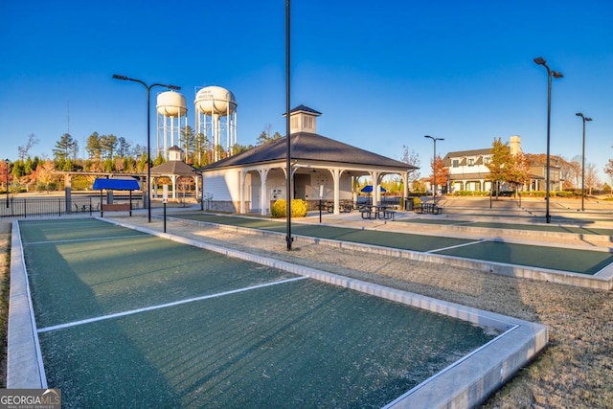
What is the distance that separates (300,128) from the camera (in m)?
27.2

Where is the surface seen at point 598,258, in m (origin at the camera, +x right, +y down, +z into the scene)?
(6.87, 1.26, 7.92)

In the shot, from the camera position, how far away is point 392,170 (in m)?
26.0

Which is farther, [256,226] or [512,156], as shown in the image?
[512,156]

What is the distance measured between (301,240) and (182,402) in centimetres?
876

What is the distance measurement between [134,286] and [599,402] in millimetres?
6323

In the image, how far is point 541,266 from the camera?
7074mm

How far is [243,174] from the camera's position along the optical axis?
949 inches

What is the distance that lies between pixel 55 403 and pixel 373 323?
10.6 feet

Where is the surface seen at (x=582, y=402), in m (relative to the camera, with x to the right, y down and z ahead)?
(2.17, 1.56, 2.64)

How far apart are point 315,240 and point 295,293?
5438 millimetres

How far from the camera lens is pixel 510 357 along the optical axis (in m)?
3.04

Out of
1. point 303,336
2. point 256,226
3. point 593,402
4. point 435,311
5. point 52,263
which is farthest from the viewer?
point 256,226

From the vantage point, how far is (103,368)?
3.13 metres

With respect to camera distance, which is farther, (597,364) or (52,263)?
(52,263)

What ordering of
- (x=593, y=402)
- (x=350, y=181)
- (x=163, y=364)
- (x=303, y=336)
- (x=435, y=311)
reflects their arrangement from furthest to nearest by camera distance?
(x=350, y=181), (x=435, y=311), (x=303, y=336), (x=163, y=364), (x=593, y=402)

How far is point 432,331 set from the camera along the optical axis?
3.97m

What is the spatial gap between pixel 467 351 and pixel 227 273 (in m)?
4.76

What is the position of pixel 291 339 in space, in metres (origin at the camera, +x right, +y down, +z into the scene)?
(-0.17, 1.51, 3.76)

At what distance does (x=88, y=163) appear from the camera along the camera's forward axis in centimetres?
6412

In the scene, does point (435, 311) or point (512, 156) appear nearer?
point (435, 311)

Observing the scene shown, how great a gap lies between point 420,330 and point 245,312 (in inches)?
89.9

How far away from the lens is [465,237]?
11633 mm
